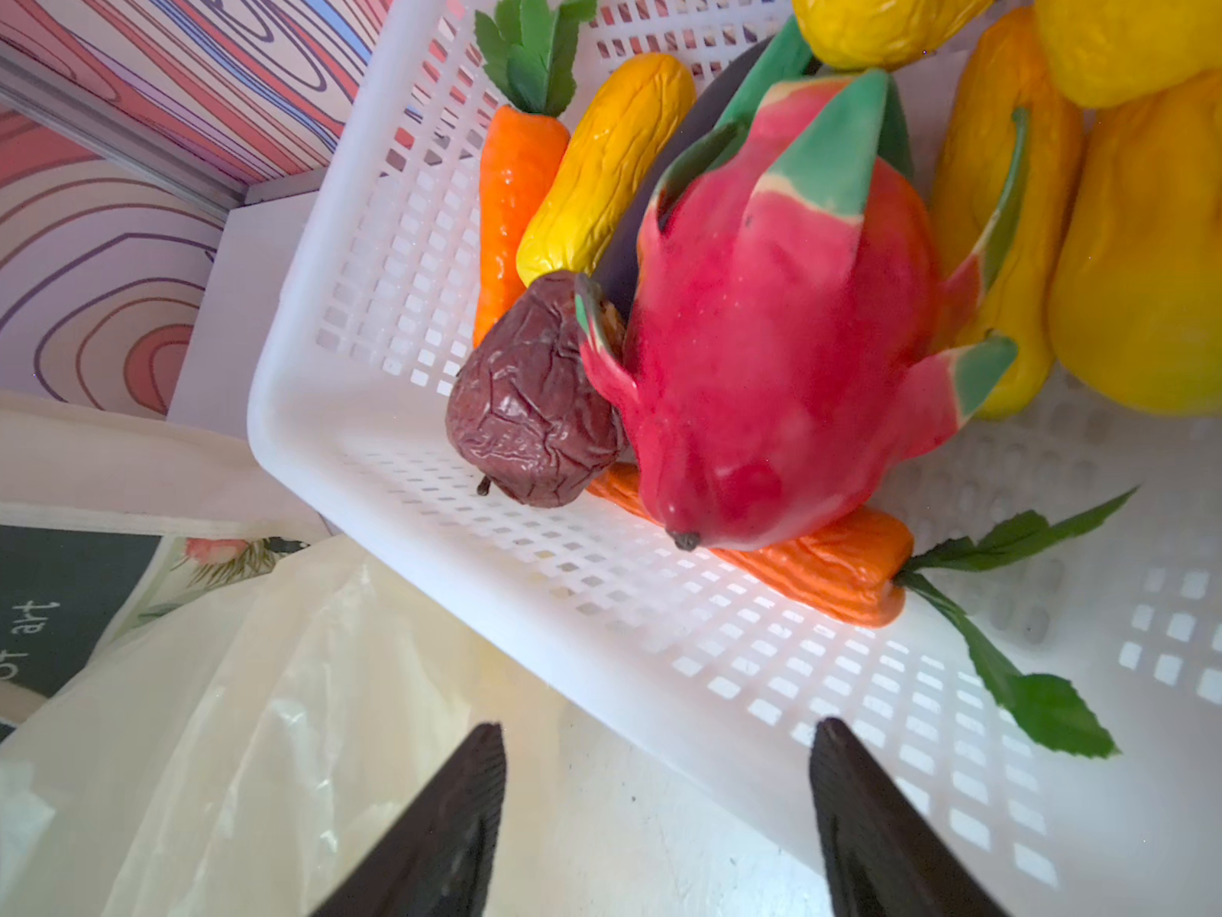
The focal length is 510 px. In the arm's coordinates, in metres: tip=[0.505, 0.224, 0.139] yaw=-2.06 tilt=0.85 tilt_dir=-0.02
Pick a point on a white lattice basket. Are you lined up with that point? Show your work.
White lattice basket: pixel (669, 636)
Going straight down, the gripper lands at: (710, 719)
Offset right in the picture ≈ -0.017 m
Offset up in the picture ≈ 0.016 m
Picture right, in the arm's axes = (cos(yaw), sin(yaw)) = (cos(-2.06), sin(-2.06)) = (-0.470, -0.883)
Picture up, in the arm's axes = (-sin(yaw), cos(yaw)) = (0.883, -0.470)
Move = offset right · picture right + offset up · picture up = -0.017 · (-0.470, -0.883) + 0.016 · (0.883, -0.470) = (0.022, 0.007) m
New position = tip + move = (0.505, 0.224) + (0.022, 0.007) = (0.527, 0.231) m
Length of the move = √(0.022² + 0.007²) = 0.023 m
Lined up (within 0.02 m)? 0.023 ≥ 0.02, so no
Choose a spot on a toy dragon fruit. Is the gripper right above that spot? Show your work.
Toy dragon fruit: pixel (764, 341)
Going straight down, the gripper lands at: (710, 719)
Offset right in the picture ≈ 0.022 m
Offset up in the picture ≈ 0.081 m
Picture right, in the arm's axes = (cos(yaw), sin(yaw)) = (cos(-2.06), sin(-2.06)) = (-0.470, -0.883)
Picture up, in the arm's axes = (-sin(yaw), cos(yaw)) = (0.883, -0.470)
Move = offset right · picture right + offset up · picture up = 0.022 · (-0.470, -0.883) + 0.081 · (0.883, -0.470) = (0.061, -0.057) m
New position = tip + move = (0.505, 0.224) + (0.061, -0.057) = (0.566, 0.167) m
Length of the move = √(0.061² + (-0.057)²) = 0.083 m
Lined up (within 0.02 m)? 0.083 ≥ 0.02, so no
